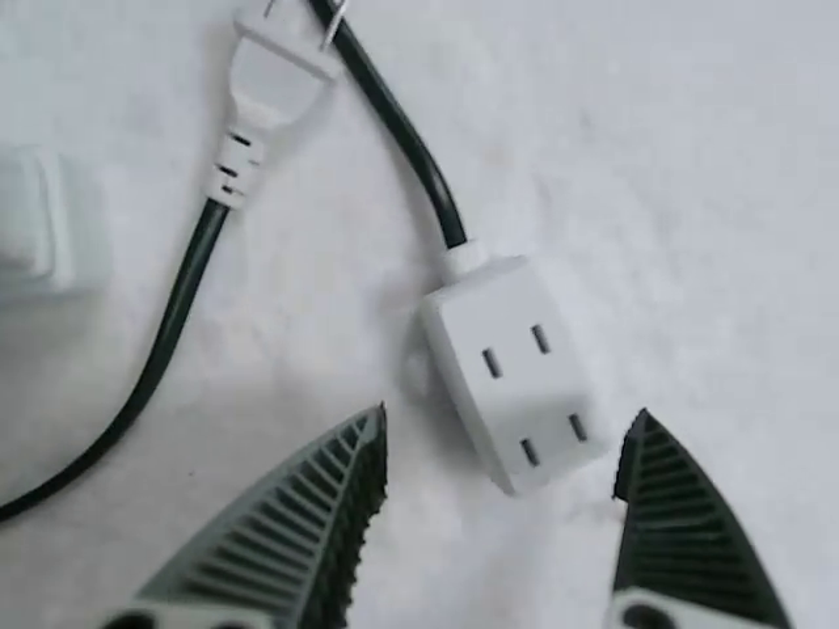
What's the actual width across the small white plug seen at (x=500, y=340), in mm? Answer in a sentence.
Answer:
Edge to edge, the small white plug seen at (x=500, y=340) spans 28mm.
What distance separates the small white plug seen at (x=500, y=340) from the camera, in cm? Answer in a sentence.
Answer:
Seen from the camera, the small white plug seen at (x=500, y=340) lies at a depth of 12.5cm.
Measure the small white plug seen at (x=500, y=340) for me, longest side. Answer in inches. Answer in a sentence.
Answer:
The longest measurement of the small white plug seen at (x=500, y=340) is around 1.9in.
